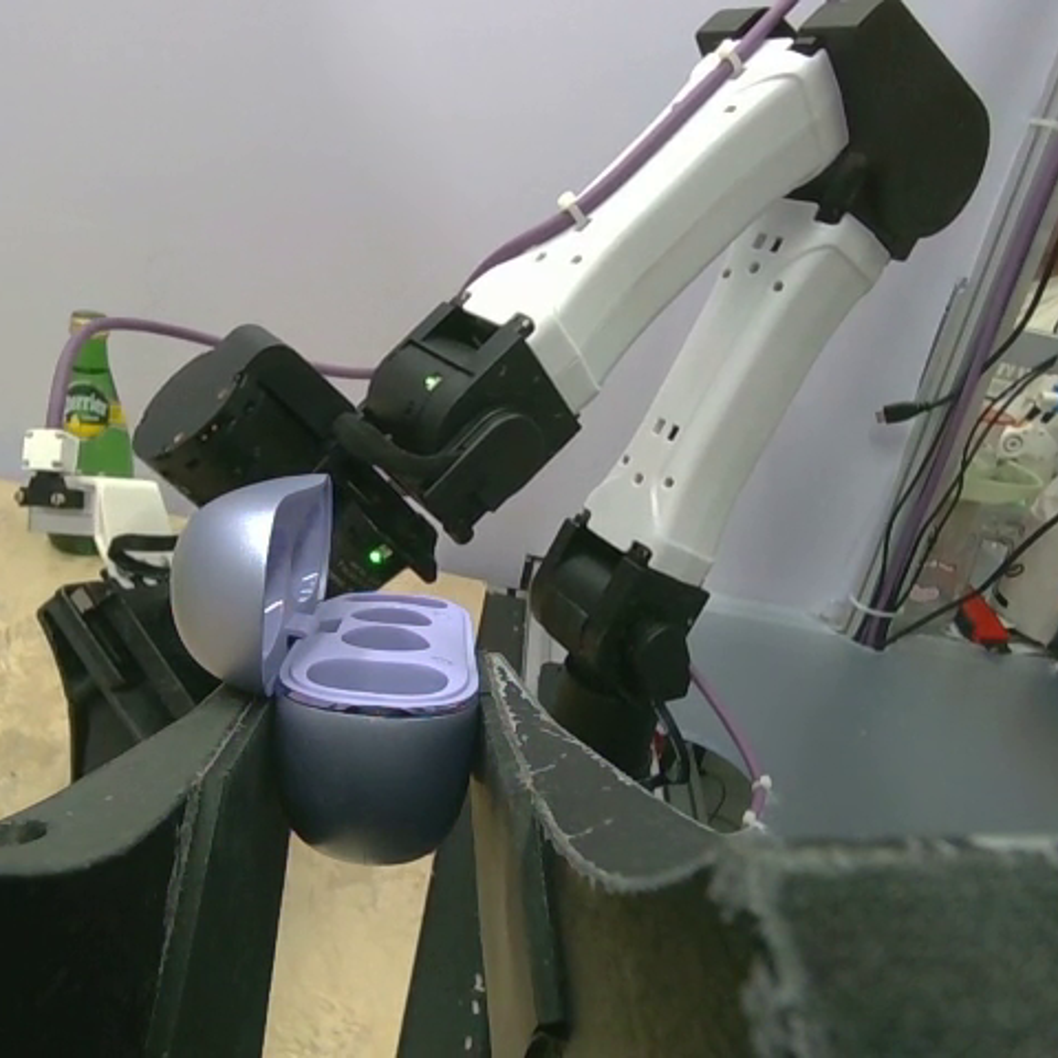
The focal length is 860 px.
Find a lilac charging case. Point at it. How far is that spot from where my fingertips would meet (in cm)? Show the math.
Where the fingertips would meet: pixel (383, 678), depth ≈ 14.8 cm
Lilac charging case: pixel (369, 677), depth ≈ 11.6 cm
Ahead = object depth - fingertip depth = 11.6 - 14.8 = -3.2 cm
Right of the fingertips ≈ 0.0 cm
Down from the fingertips ≈ -0.5 cm
Total distance = √(ahead² + right² + down²) = √((-3.2)² + 0.0² + (-0.5)²) = 3.2 cm
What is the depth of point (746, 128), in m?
0.358
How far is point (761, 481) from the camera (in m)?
0.742
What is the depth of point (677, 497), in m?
0.439
